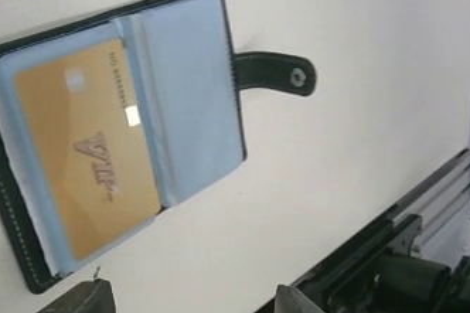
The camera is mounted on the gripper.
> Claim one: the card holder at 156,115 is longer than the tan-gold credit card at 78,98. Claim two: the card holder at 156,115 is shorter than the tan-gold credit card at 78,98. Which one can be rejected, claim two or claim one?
claim two
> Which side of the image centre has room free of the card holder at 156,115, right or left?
right
